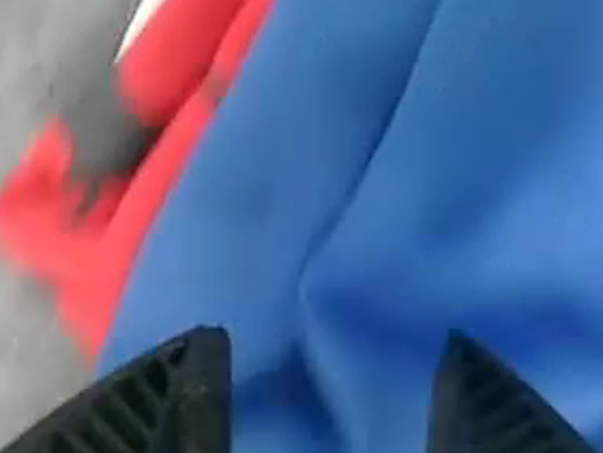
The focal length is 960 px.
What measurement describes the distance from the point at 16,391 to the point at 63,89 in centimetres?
6.2

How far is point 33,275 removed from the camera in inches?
7.18

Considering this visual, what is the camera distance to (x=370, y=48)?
0.464 feet

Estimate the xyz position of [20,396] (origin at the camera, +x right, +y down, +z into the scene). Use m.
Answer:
(-0.055, 0.033, 0.191)

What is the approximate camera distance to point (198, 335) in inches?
5.05

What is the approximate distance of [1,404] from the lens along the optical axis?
19.2 centimetres

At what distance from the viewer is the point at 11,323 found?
0.19 m

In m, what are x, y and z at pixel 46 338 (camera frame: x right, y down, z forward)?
(-0.049, 0.021, 0.187)

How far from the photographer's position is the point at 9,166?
17.5 cm

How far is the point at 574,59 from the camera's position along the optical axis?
12.5cm

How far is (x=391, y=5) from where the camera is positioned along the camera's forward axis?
14.1 cm

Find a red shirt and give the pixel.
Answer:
(213, 50)
